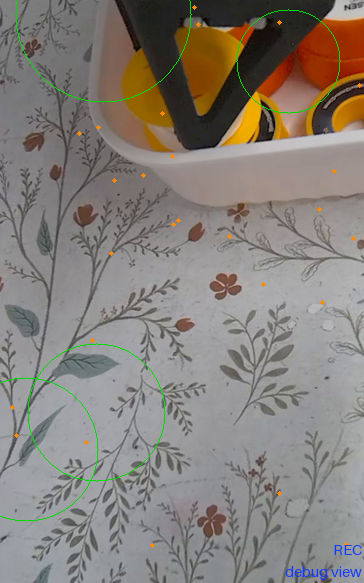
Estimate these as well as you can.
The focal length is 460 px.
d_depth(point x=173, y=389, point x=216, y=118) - 5 centimeters.
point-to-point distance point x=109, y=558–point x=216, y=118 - 22 centimeters.
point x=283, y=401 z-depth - 23 centimeters.
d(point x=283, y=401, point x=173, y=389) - 6 centimeters.
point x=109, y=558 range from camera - 24 centimeters.
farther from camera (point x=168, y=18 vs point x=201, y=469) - Point x=201, y=469.
